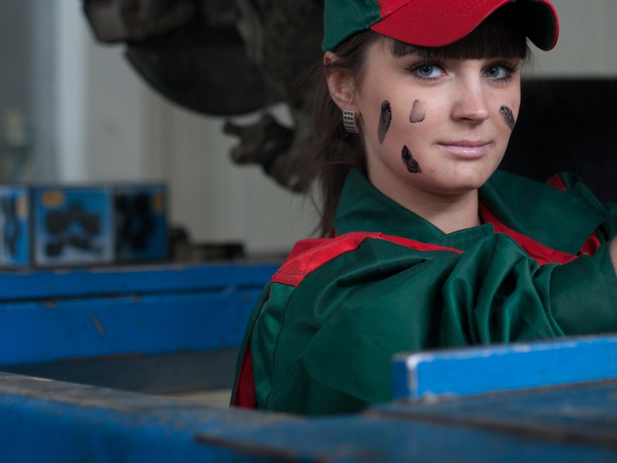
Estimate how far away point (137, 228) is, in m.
2.988
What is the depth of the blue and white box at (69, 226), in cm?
291.3
